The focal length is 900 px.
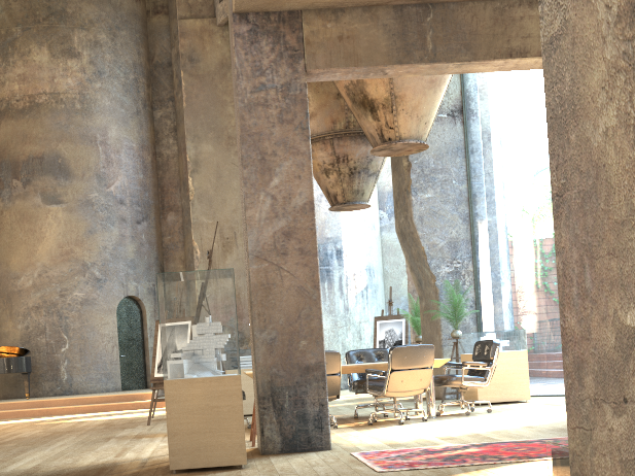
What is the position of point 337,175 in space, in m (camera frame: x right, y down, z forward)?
(0.35, -1.14, 17.33)

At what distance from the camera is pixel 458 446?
7322mm

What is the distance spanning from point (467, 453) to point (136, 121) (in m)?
17.4

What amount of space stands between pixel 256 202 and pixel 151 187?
50.5ft

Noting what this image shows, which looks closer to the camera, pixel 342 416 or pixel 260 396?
pixel 260 396

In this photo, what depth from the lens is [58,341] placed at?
2061cm

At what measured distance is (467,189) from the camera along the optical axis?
1492cm

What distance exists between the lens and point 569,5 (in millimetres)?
1284

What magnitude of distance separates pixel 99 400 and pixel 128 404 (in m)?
0.72

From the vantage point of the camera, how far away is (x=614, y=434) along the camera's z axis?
1161 millimetres

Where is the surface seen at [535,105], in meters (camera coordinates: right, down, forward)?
(4.33, -2.58, 18.95)

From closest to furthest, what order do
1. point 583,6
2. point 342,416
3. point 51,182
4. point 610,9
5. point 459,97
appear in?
point 610,9 < point 583,6 < point 342,416 < point 459,97 < point 51,182

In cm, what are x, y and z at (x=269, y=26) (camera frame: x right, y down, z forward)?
(-43, -182, 821)

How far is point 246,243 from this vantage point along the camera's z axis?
26.3 ft

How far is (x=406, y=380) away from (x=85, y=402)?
10.3 meters

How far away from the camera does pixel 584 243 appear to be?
1.25 m

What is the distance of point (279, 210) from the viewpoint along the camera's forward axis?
7998mm

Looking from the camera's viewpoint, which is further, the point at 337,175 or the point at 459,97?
the point at 337,175

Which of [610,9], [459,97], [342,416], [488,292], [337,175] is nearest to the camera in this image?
[610,9]

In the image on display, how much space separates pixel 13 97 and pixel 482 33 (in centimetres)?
1559

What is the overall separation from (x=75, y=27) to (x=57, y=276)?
19.4 feet

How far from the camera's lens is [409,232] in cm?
1521

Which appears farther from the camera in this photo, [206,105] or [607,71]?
[206,105]
